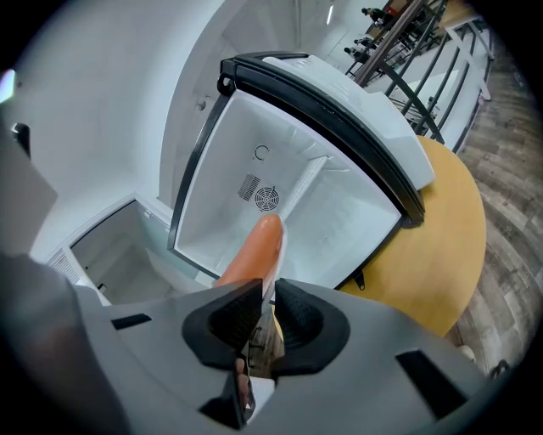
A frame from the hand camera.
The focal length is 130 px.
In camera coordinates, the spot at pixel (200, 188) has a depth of 25.3 centimeters.
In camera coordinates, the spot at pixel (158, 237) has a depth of 130.0 centimeters.
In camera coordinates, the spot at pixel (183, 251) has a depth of 29.3 centimeters.
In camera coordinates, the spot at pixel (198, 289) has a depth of 185.3 centimeters.
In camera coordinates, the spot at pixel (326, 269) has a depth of 34.2 centimeters.
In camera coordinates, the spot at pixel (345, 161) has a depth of 19.5 centimeters.
